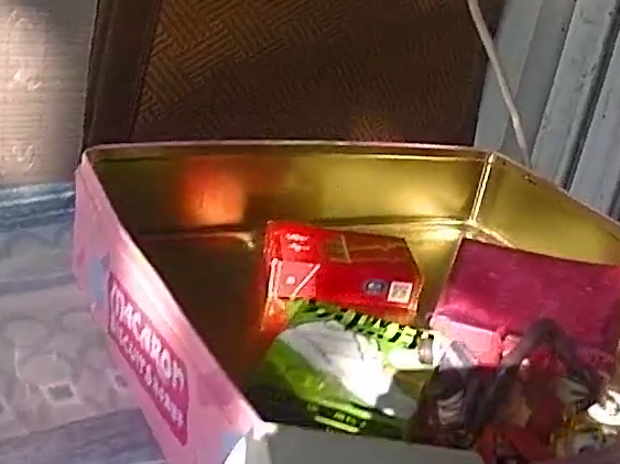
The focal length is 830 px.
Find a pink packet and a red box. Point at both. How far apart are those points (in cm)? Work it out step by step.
Pink packet: pixel (499, 291), depth ≈ 43.2 cm
Red box: pixel (363, 272), depth ≈ 47.1 cm
Gap in the image plane ≈ 7.3 cm
Depth gap = 47.1 − 43.2 = 3.9 cm
Total distance = √(gap in the image plane² + depth gap²) = √(7.3² + 3.9²) = 8.3 cm
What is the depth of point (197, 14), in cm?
48.0
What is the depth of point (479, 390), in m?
0.34
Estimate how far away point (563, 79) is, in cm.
70.4
